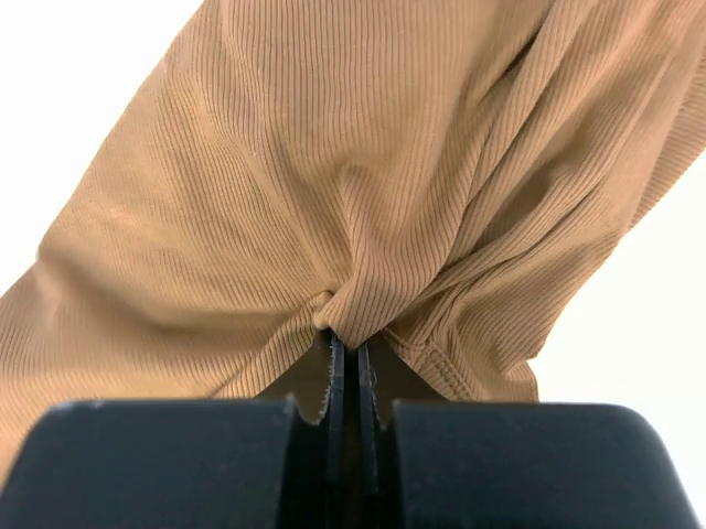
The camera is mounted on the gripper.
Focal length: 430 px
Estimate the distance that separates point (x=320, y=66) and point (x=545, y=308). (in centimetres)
roughly 9.9 centimetres
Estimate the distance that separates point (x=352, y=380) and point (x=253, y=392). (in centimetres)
roughly 5.1 centimetres
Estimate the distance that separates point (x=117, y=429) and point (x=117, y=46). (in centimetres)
roughly 15.1 centimetres
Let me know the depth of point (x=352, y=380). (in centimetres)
roughly 9.2 centimetres
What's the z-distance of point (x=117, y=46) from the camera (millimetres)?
roughly 141 millimetres
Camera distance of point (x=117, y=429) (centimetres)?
roughly 3.3 centimetres
